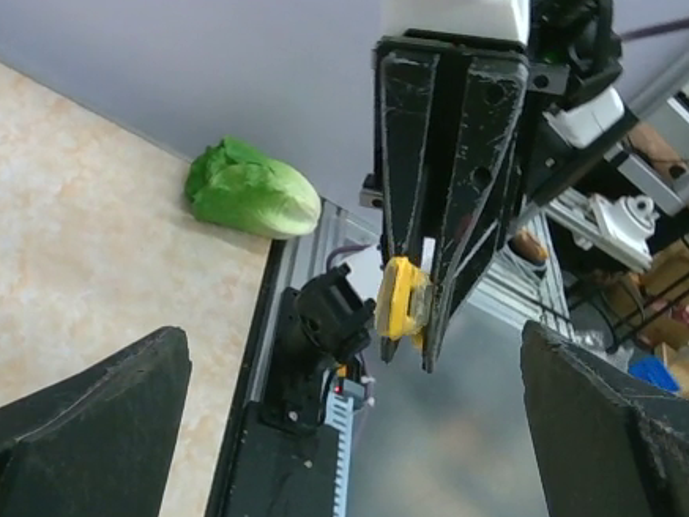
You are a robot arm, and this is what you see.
What distance is the surface at 680,122 from the camera at, in centimetres?
Close to 88.4 centimetres.
What distance is the surface at 443,423 from the camera at, in centimetres?
Close to 80.9 centimetres.
What distance is the surface at 101,175 from the camera at, in centimetres?
Close to 74.9 centimetres.
What distance is the surface at 388,424 from the camera at, in centimetres?
Close to 75.3 centimetres.
What distance is the surface at 601,153 from the camera at, in centimetres?
Close to 58.3 centimetres.
What distance is the surface at 388,191 from the camera at, in centimetres?
Close to 25.5 centimetres.
